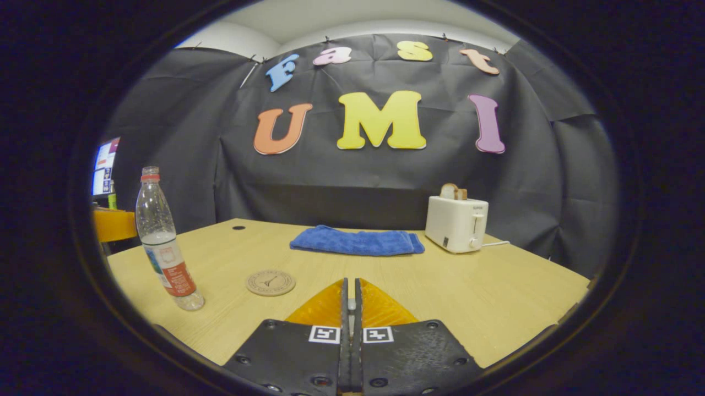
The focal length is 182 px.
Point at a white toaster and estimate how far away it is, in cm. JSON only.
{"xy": [456, 222], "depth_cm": 43.9}
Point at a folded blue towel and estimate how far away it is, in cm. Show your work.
Pixel: (358, 242)
Edges: (295, 237), (424, 246)
Apparent span = √((424 − 295)² + (246 − 237)²) = 129 px
Physical span ≈ 38.2 cm
Depth = focal length × physical span ÷ apparent span = 182 × 38.2 ÷ 129 = 53.9 cm
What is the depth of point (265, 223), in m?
0.781
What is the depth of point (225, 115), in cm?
70.9
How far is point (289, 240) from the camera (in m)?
0.557
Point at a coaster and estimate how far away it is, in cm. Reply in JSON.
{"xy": [271, 283], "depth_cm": 28.3}
